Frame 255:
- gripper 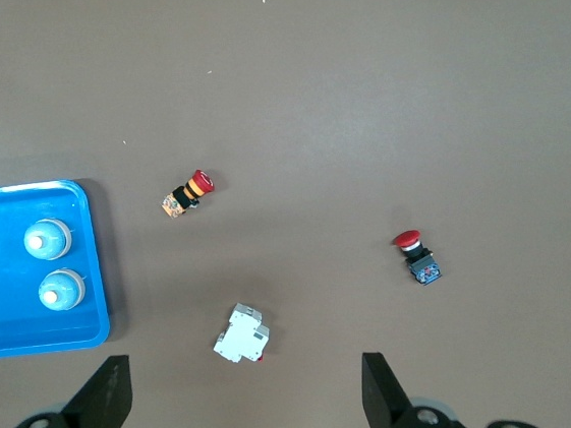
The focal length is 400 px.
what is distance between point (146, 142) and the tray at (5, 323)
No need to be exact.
~38 centimetres.

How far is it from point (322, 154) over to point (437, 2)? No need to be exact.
~27 centimetres.

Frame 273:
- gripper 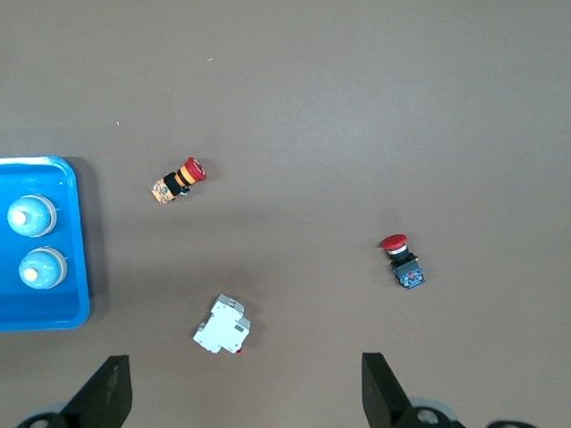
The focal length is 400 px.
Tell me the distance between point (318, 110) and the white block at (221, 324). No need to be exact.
~35 centimetres.

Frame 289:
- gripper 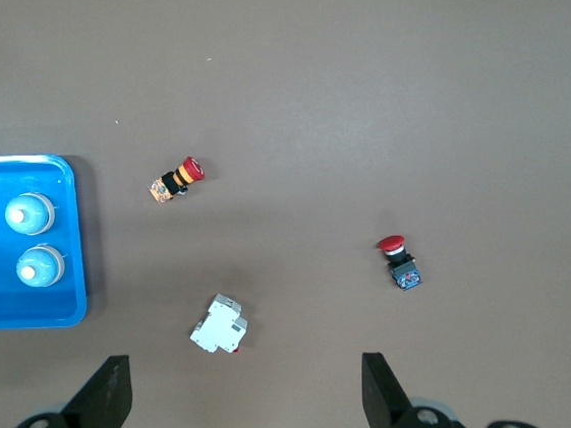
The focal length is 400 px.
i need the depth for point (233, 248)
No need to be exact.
~61 centimetres.

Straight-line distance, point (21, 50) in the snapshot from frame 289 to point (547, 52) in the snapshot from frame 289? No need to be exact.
~77 centimetres.

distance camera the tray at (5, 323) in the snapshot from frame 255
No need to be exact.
~62 centimetres.

